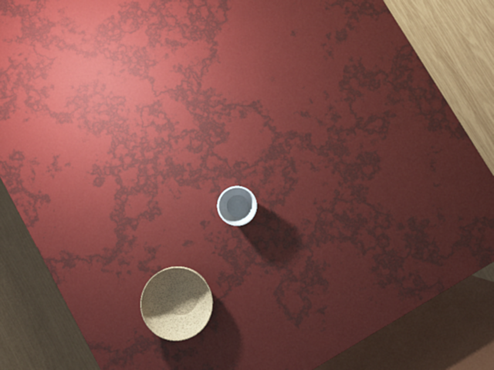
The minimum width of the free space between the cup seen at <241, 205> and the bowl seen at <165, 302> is 13.3 centimetres.
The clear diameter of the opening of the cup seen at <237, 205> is 8.2 centimetres.
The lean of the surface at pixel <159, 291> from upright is 59 deg.
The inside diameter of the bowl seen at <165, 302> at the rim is 15.9 centimetres.
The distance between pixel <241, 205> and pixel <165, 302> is 29.5 centimetres.
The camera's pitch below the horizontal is 86 deg.
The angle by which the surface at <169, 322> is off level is 36 deg.
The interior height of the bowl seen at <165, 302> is 4.8 centimetres.
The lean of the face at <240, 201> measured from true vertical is 89 deg.
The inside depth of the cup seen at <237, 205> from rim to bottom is 5.9 centimetres.
